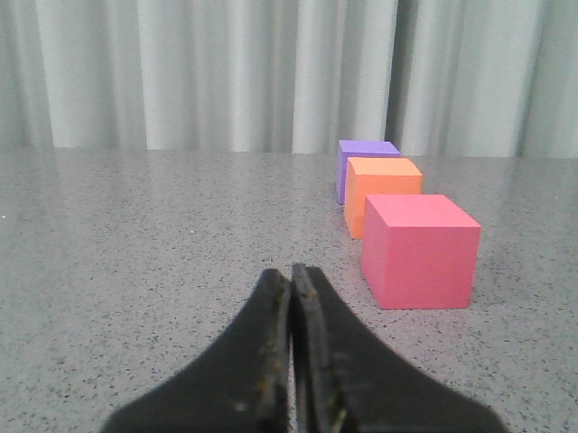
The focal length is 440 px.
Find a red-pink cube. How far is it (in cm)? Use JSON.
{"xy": [420, 239], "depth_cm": 28.4}
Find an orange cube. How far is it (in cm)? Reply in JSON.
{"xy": [370, 175], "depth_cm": 38.6}
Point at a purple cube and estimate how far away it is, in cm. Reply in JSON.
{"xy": [349, 148], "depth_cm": 48.7}
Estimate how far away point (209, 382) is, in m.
0.06
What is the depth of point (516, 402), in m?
0.23
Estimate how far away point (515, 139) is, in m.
0.71
